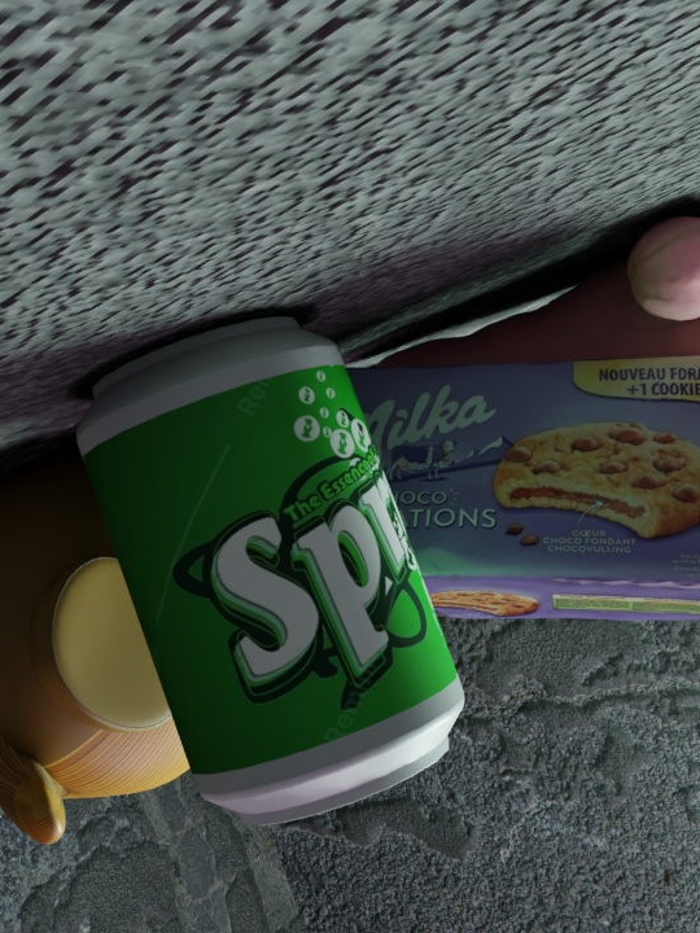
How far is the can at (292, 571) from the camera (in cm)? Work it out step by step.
Edges: (190, 337), (353, 802)
True size ≈ 15.4 cm
Size in pixels = sqrt((353 - 190)^2 + (802 - 337)^2) = 493 px
Focal length ≈ 1190 px
Distance = focal length * true size / size in pixels = 1190 * 15.4 / 493 = 37.2 cm
